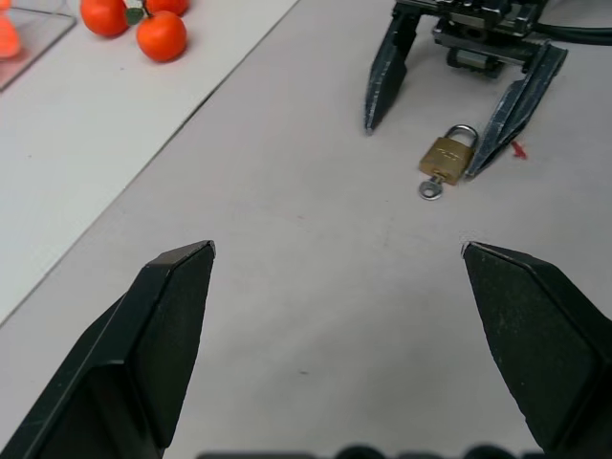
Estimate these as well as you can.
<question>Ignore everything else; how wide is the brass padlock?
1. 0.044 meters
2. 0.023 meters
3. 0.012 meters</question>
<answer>2</answer>
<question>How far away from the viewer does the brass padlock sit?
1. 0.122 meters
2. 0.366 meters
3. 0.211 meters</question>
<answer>3</answer>
